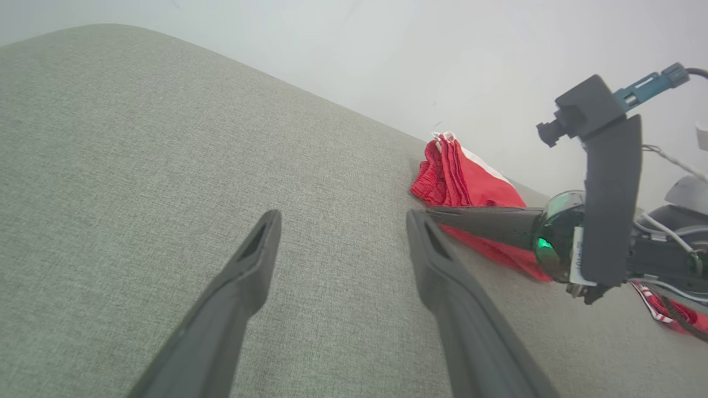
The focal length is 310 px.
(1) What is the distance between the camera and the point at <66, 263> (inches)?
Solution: Approximately 6.4 inches.
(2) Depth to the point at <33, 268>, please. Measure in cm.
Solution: Approximately 15.4 centimeters.
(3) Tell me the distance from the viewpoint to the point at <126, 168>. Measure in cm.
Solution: Approximately 21.9 centimeters.
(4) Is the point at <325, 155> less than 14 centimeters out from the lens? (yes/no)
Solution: No.
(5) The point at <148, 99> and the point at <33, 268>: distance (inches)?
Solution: Approximately 7.4 inches.
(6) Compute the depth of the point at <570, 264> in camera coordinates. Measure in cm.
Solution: Approximately 17.5 centimeters.
